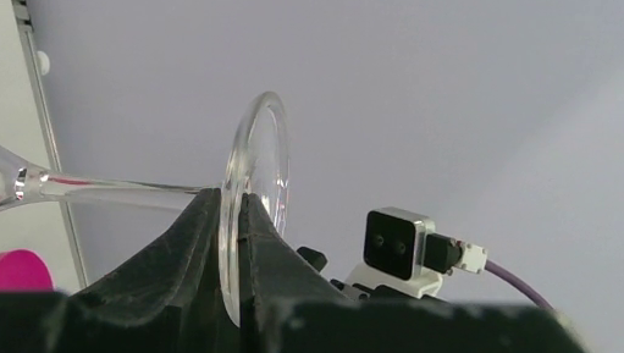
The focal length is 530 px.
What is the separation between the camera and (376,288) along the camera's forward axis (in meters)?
0.38

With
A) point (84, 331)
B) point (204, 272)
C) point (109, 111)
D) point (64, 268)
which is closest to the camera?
point (84, 331)

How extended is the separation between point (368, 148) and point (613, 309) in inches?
16.60

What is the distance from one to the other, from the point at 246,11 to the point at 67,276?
0.46 meters

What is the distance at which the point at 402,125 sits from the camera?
0.77m

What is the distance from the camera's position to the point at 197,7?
2.445ft

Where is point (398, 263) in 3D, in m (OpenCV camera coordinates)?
(0.058, 0.059, 0.377)

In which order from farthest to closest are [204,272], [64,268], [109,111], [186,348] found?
[109,111] → [64,268] → [204,272] → [186,348]

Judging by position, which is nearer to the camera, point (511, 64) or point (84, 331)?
point (84, 331)

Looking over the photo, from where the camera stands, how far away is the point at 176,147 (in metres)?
0.80

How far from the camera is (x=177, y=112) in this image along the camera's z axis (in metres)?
0.78

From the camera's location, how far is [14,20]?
686 mm

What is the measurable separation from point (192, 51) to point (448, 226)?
45.6 centimetres

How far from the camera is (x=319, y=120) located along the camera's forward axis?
2.536ft

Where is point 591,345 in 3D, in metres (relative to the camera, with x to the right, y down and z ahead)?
(0.404, 0.244, 0.839)

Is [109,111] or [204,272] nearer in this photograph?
[204,272]

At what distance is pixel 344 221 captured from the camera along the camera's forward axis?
2.649ft

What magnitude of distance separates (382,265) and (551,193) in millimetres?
491

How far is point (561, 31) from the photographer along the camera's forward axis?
728mm

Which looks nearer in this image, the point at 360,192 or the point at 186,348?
the point at 186,348

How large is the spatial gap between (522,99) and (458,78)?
0.09 meters

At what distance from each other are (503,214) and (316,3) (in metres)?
0.40

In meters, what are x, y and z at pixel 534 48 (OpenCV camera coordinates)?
(0.295, -0.173, 0.735)
